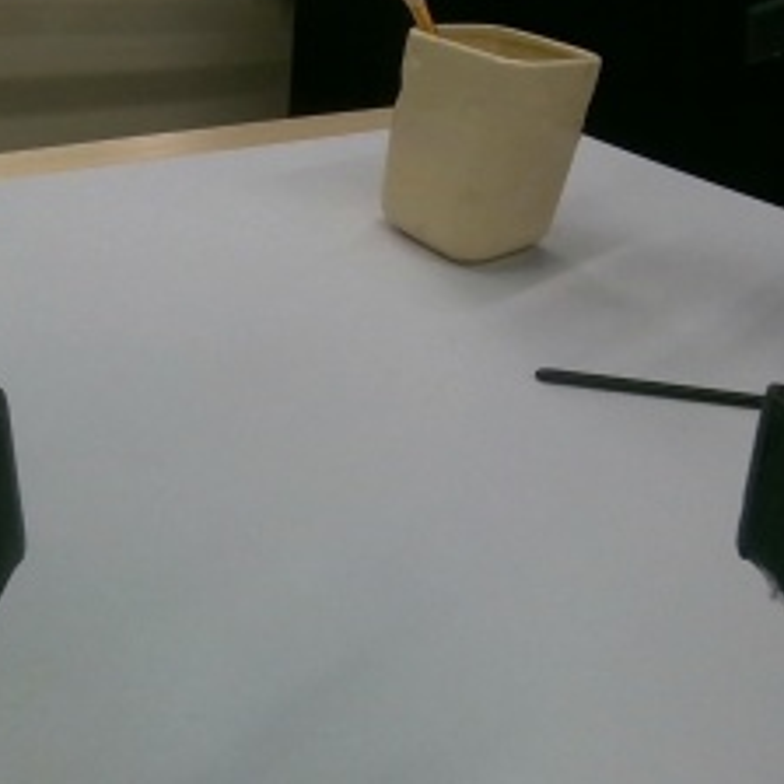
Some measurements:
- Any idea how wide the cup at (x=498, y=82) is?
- Maybe 9.6 cm.
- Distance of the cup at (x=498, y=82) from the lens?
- 36.4 cm or so.
